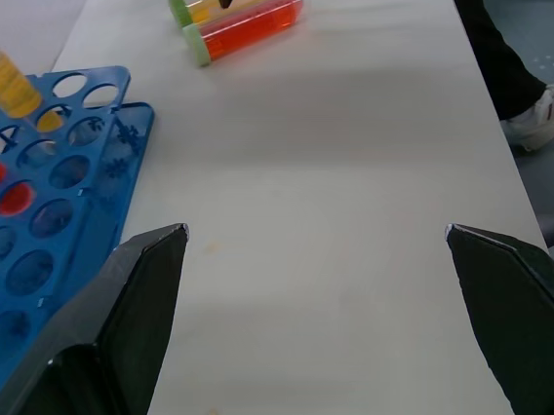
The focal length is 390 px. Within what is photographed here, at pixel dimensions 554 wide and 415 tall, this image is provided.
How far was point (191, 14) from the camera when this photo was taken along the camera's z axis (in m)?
0.381

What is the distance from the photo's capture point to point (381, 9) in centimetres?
35.2

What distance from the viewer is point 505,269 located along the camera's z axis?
0.076 metres

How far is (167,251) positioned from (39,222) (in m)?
0.193

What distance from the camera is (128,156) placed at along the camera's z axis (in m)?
0.300

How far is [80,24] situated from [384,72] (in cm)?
35.4

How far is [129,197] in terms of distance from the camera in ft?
0.941

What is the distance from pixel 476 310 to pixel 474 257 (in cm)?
1.3

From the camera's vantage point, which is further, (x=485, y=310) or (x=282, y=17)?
(x=282, y=17)

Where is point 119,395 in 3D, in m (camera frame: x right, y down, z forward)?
(-0.026, 0.031, 0.063)

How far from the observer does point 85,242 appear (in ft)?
0.771

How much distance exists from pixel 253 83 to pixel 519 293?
294mm

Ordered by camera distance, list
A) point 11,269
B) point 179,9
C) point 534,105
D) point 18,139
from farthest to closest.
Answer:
point 534,105 → point 179,9 → point 18,139 → point 11,269

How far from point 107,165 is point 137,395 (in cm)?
23.6

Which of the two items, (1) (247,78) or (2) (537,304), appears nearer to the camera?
(2) (537,304)

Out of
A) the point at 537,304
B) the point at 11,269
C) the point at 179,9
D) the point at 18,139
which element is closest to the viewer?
the point at 537,304

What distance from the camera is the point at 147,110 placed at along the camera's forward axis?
33.2 centimetres

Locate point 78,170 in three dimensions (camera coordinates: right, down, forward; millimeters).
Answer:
(-134, -25, 262)

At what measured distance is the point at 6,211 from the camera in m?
0.242

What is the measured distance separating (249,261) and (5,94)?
21.5 centimetres

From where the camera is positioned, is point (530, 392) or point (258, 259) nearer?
point (530, 392)

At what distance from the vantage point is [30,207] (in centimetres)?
24.0

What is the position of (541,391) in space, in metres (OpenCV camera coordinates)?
(0.047, 0.033, 0.065)
